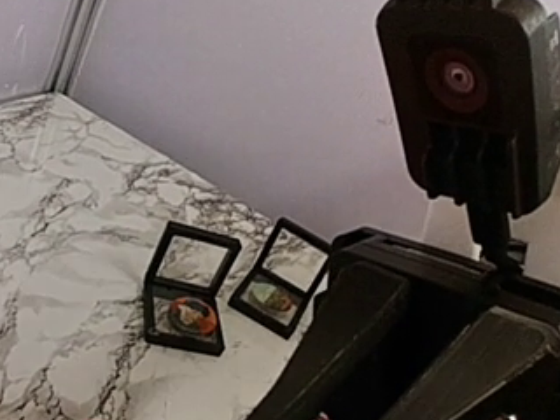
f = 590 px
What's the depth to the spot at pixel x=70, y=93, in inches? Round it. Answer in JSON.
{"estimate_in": 34}
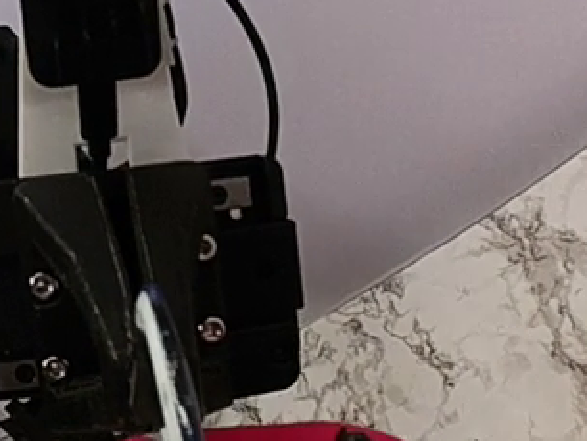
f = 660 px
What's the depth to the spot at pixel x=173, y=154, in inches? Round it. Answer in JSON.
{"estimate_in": 7}
